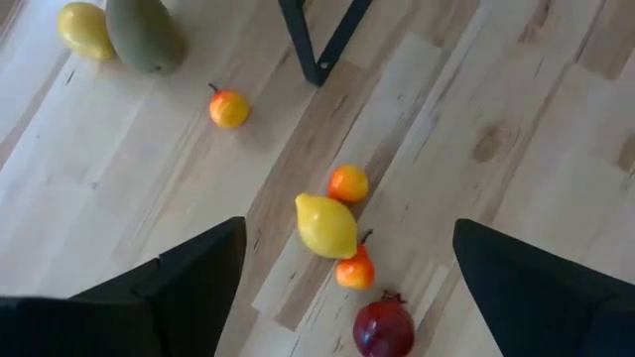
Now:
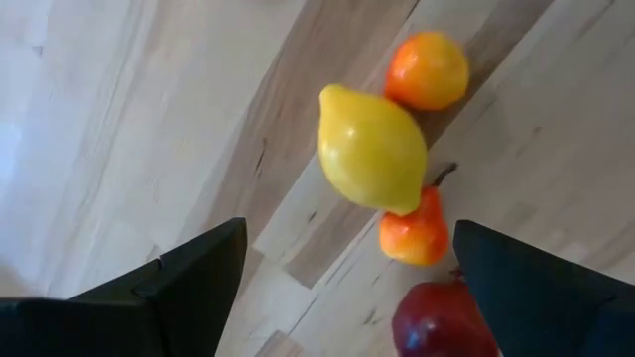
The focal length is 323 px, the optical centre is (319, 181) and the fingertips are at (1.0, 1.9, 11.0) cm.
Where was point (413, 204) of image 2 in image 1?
[353, 252]
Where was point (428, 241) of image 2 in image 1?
[365, 272]
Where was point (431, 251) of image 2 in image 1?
[367, 278]
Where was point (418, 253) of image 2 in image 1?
[360, 280]
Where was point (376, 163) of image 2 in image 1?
[331, 230]
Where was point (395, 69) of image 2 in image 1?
[333, 183]
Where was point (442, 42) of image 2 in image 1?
[354, 169]
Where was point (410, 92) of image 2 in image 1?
[341, 193]
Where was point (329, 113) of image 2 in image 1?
[302, 208]
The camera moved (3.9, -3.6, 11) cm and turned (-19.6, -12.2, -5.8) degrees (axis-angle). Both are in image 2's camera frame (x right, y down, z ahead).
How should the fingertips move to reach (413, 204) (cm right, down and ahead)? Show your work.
In image 1: (353, 252)
Lens distortion: small
Without the rotation = (353, 252) rotated by (19.6, 12.2, 5.8) degrees = (423, 147)
Parallax in y = 147 - 204 = -57 px
Pixels from centre = 147 - 181 = -34 px
Depth = (focal length * move down - pixels from centre * move ahead) / parallax = (323 * (-3.6) - (-34) * 11) / (-57) = (-1162.8 - (-374)) / (-57) = -788.8 / (-57) = 13.8 cm
Right of the camera = (x - centre x) * depth / focal length = (413 - 319) * 13.8 / 323 = 4.0 cm
Down from the camera = (y - centre y) * depth / focal length = (204 - 181) * 13.8 / 323 = 1.0 cm
From the fingertips = (right, down, depth) - fingertips = (4.0, 1.0, 13.8) - (1.0, 1.9, 11.0) = (3.0, -0.9, 2.8) cm
Would closing now pinch that exact spot? no
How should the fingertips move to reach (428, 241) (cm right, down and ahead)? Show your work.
In image 1: (365, 272)
Lens distortion: small
Without the rotation = (365, 272) rotated by (19.6, 12.2, 5.8) degrees = (432, 168)
Parallax in y = 168 - 241 = -73 px
Pixels from centre = 168 - 181 = -13 px
Depth = (focal length * move down - pixels from centre * move ahead) / parallax = (323 * (-3.6) - (-13) * 11) / (-73) = (-1162.8 - (-143)) / (-73) = -1019.8 / (-73) = 14.0 cm
Right of the camera = (x - centre x) * depth / focal length = (428 - 319) * 14.0 / 323 = 4.7 cm
Down from the camera = (y - centre y) * depth / focal length = (241 - 181) * 14.0 / 323 = 2.6 cm
From the fingertips = (right, down, depth) - fingertips = (4.7, 2.6, 14.0) - (1.0, 1.9, 11.0) = (3.7, 0.7, 3.0) cm
Would closing now pinch that exact spot? no
